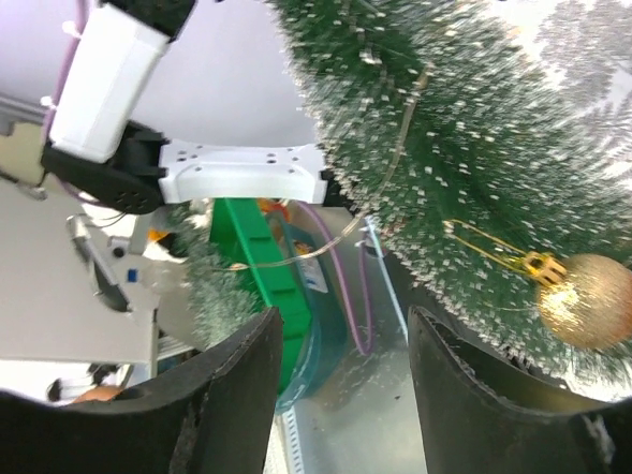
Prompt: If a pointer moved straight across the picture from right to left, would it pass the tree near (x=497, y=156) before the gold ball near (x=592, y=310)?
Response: no

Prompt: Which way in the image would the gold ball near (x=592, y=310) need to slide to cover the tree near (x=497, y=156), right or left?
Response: left

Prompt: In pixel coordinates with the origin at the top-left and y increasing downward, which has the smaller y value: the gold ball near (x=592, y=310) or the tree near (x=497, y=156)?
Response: the tree

